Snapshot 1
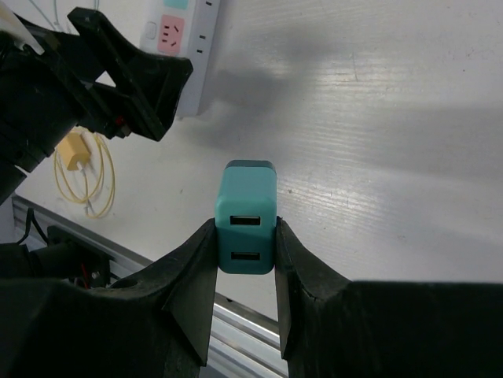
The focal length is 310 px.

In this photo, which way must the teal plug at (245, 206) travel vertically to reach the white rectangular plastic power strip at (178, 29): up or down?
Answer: up
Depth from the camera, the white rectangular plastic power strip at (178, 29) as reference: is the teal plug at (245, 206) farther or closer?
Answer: closer
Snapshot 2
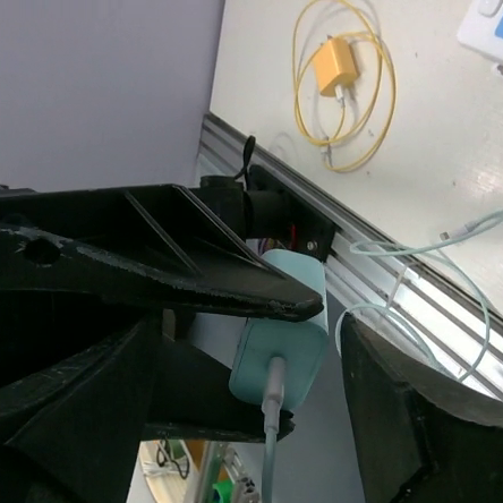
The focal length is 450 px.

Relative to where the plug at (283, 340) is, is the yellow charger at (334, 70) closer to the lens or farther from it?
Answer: farther
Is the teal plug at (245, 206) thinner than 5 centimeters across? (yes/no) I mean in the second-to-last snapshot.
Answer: yes
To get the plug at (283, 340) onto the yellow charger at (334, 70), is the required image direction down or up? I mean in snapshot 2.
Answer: up
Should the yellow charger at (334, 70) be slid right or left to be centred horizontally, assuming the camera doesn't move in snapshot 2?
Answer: left
